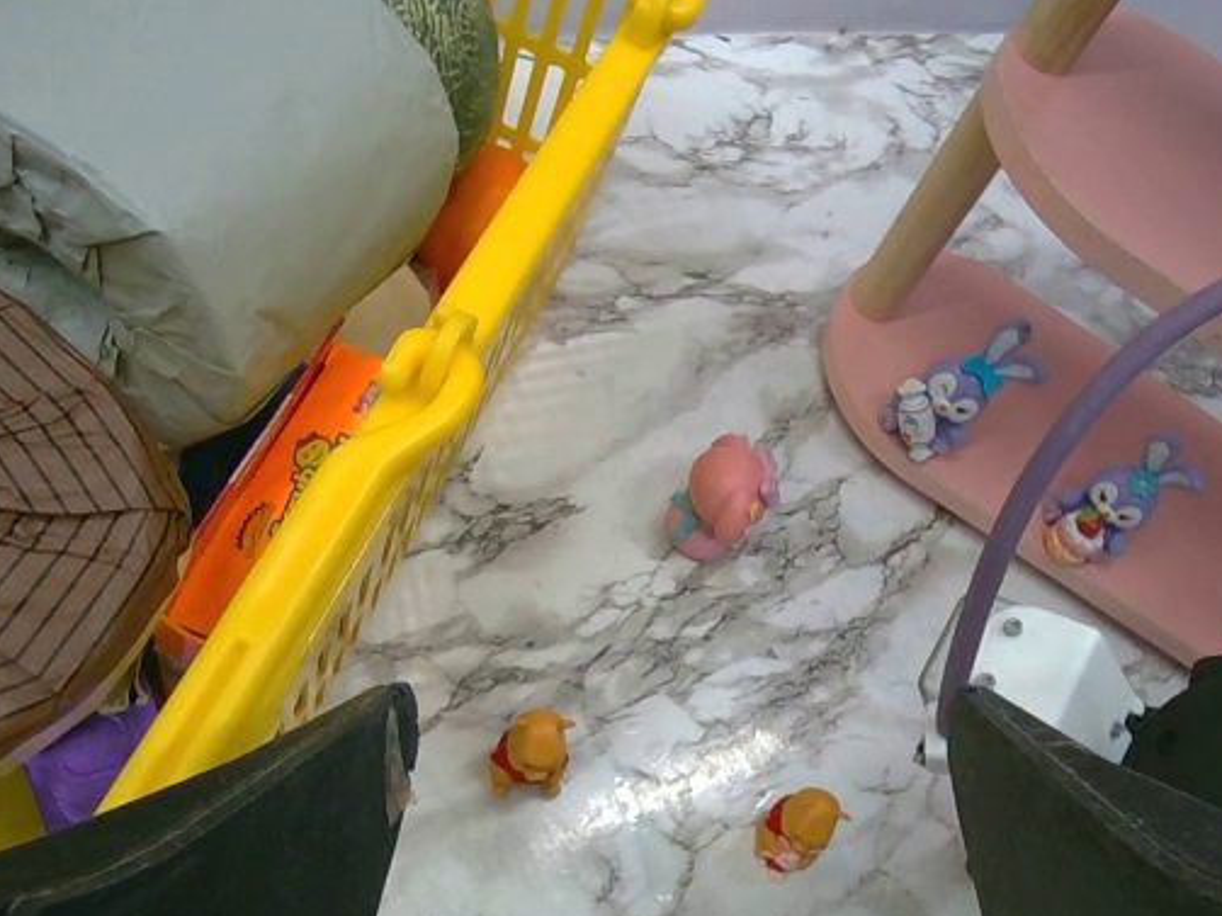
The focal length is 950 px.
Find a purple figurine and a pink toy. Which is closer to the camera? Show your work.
Purple figurine: at (1092, 518), depth ≈ 50.0 cm
Pink toy: at (730, 492), depth ≈ 44.1 cm
Compare the depths: 44.1 < 50.0
Answer: pink toy
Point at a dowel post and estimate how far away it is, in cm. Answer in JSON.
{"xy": [1055, 32], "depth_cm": 39.9}
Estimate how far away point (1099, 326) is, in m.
0.67
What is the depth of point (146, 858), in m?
0.08
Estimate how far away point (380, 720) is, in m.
0.14
